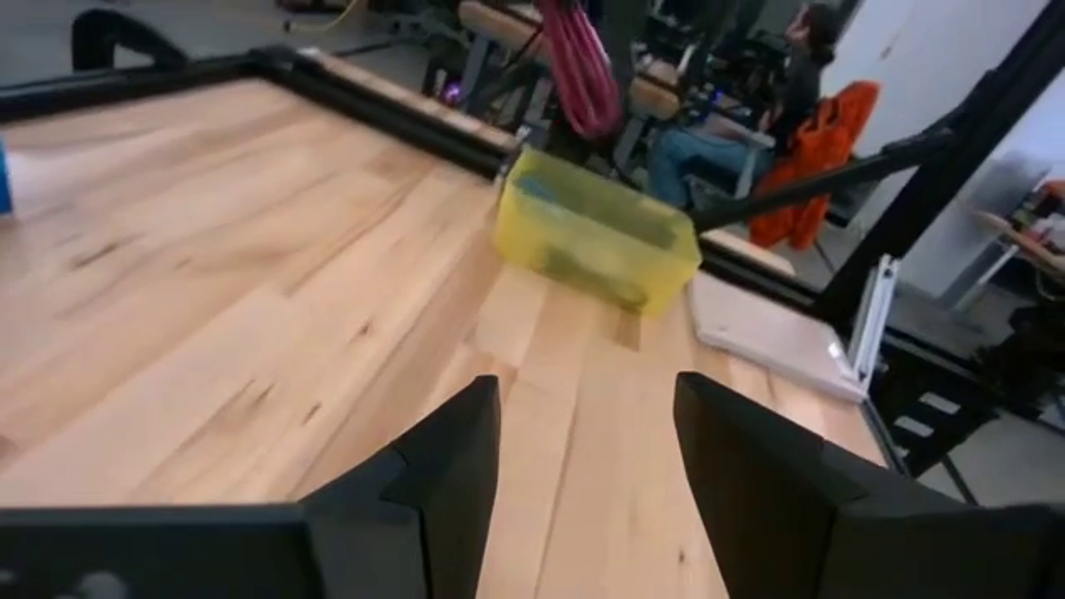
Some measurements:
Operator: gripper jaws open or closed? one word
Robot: Open
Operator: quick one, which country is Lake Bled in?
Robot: Slovenia
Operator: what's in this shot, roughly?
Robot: A gripper's dark jaws over a light wooden tabletop with a yellow see-through container near the far edge, and someone seated in a workspace behind it.
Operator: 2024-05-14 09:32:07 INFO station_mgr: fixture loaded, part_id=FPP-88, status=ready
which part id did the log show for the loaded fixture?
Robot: The part id in the log is FPP-88.
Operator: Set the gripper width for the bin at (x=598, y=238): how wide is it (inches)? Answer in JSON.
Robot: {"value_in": 7.2}
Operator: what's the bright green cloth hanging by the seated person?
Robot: The cloth hanging there is orange, not green.
